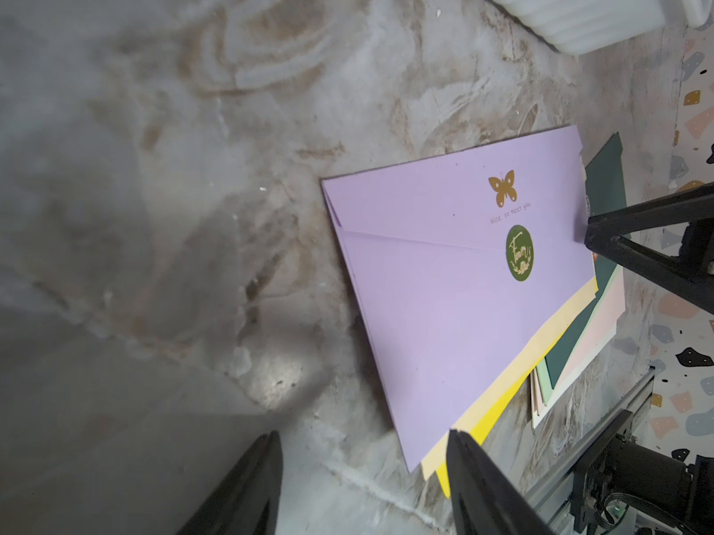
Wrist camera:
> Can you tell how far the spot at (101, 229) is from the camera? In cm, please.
Approximately 7.0 centimeters.
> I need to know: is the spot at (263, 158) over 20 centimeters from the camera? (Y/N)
N
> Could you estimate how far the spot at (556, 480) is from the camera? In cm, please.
About 26.1 centimeters.
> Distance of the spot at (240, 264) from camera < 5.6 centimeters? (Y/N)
N
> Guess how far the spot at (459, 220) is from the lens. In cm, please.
14.6 centimeters from the camera.
